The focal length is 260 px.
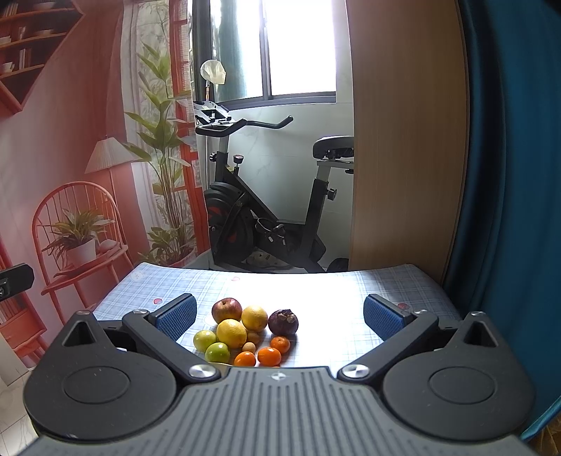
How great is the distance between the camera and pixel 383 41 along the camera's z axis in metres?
0.52

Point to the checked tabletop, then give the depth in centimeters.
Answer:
(325, 291), 64.0 centimeters

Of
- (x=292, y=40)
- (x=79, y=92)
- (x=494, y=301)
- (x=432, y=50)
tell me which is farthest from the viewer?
(x=292, y=40)

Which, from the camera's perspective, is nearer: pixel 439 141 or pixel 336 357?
pixel 336 357

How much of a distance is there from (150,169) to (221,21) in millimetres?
1377

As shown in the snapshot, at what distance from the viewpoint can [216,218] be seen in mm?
1501

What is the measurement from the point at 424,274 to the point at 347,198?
80.6 cm

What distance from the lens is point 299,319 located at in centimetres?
55.6

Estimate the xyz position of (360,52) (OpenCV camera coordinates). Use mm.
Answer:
(227, -485, 558)

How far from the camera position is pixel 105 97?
788mm

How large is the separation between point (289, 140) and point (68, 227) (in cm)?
120.4

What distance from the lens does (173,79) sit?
1047mm

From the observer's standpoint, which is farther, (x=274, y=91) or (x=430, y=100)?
(x=274, y=91)

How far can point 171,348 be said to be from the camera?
2.62 inches

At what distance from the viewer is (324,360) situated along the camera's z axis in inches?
17.55

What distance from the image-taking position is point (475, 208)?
1.711 feet

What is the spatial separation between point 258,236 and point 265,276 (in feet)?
2.40

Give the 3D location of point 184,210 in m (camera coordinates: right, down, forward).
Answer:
(-0.471, -0.110, 1.289)
